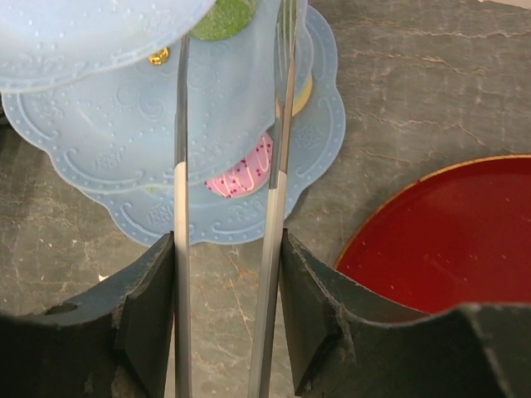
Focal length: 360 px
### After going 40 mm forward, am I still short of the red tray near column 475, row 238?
yes

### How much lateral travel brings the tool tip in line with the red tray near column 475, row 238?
right 196 mm

